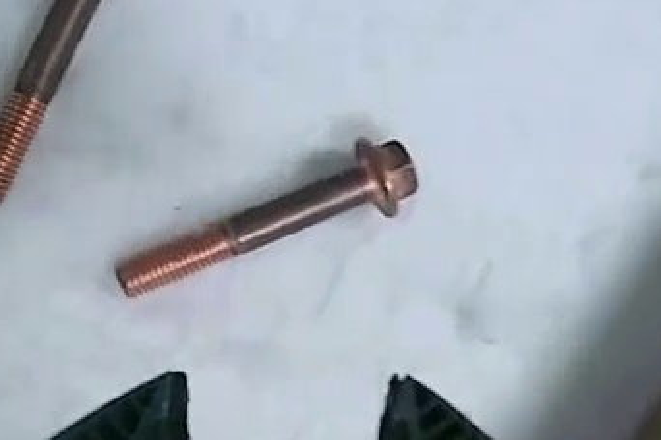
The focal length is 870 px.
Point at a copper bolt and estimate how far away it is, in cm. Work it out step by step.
Pixel: (381, 180)
Opposite edges: (137, 252), (412, 166)
Apparent span = sqrt((412 - 137)^2 + (252 - 166)^2) = 288 px
Real span: about 6.8 cm
Depth = focal length * real span / apparent span = 870 * 6.8 / 288 = 20.5 cm
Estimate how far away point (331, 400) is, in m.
0.210
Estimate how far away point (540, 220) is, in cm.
21.9
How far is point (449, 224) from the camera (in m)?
0.217
